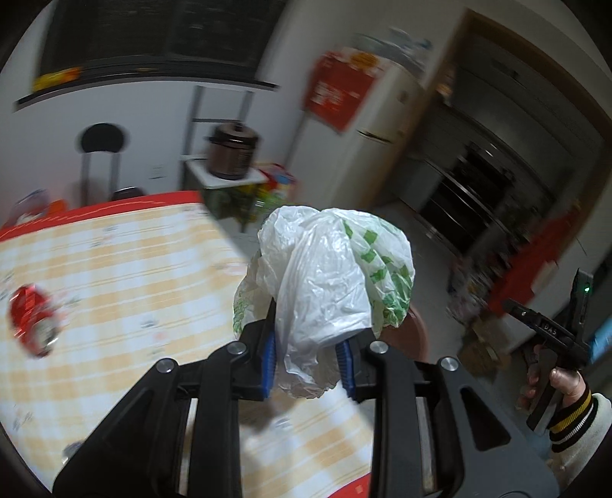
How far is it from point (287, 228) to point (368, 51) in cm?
160.5

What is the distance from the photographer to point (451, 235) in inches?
107.90

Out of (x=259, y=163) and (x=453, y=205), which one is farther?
(x=453, y=205)

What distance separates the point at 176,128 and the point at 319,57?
108.5 centimetres

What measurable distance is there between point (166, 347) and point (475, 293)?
2248 mm

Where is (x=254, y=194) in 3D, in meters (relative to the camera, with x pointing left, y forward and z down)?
(0.315, 1.388, -0.314)

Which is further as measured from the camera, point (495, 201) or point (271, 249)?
point (495, 201)

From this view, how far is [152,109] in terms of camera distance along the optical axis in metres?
0.869

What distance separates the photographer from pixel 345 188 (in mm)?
1584

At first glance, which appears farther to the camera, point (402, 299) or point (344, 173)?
point (344, 173)

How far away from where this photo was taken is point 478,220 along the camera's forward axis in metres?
2.425

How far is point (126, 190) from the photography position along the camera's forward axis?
1.023 metres

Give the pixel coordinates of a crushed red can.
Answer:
(34, 325)

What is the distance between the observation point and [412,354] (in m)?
0.487

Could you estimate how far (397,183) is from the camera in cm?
260.1

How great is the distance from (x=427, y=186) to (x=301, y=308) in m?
3.245

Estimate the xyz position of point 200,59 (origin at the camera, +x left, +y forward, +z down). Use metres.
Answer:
(0.611, 0.937, -1.072)

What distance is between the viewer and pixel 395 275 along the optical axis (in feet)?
0.364

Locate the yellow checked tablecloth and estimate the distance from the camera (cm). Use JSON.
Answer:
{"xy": [114, 268], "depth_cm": 29.7}
